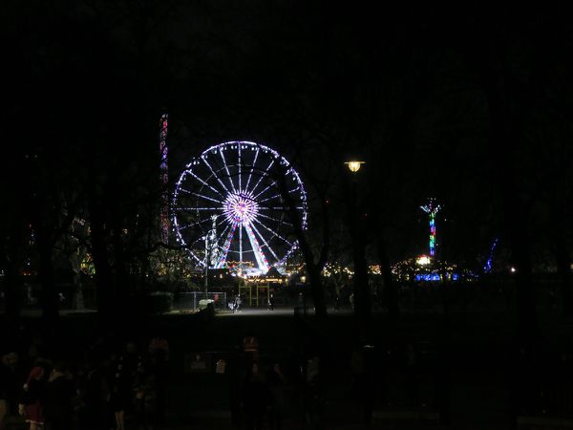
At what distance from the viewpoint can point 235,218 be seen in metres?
63.6

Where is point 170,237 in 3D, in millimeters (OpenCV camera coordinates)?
(-6480, 1253, 56125)

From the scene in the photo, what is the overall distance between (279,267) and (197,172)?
2135 cm

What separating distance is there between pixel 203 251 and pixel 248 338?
147 feet

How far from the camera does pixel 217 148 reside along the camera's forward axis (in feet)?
198

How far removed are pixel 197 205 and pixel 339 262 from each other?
93.2ft

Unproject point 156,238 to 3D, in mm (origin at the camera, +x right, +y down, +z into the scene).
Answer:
(-6336, 1137, 48844)

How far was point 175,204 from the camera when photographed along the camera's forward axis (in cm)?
3572

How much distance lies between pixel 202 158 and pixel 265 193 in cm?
1176

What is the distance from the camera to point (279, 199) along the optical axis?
60281 mm

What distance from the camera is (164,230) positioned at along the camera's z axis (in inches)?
1752

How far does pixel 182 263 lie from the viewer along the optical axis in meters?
67.0

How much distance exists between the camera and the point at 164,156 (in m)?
32.1

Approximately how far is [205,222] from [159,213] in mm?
8551

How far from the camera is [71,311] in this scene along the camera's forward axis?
67.8 meters

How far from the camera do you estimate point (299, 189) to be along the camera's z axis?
2370 inches

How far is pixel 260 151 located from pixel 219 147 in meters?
14.9

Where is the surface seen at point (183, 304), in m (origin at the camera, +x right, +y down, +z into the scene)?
(-7.41, 6.45, 72.56)
